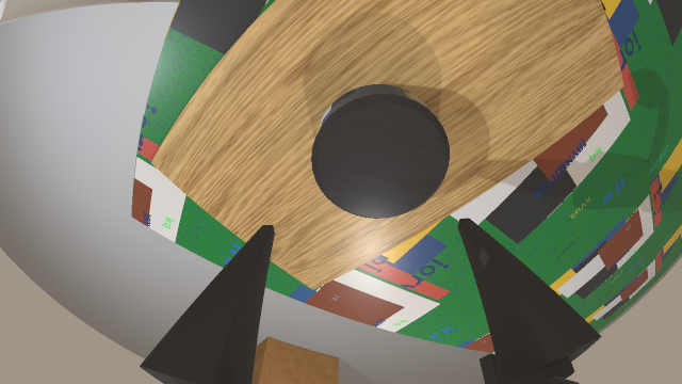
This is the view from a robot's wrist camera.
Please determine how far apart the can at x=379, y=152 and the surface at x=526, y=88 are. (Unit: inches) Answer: ~4.9 inches
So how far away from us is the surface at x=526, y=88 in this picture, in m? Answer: Roughly 0.155 metres from the viewpoint.
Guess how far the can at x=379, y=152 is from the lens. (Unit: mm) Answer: I'd estimate 152 millimetres.
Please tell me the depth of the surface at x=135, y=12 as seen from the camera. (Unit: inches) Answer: I'd estimate 22.8 inches.
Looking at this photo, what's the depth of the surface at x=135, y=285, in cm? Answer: I'd estimate 145.5 centimetres.
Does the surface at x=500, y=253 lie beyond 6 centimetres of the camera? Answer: Yes
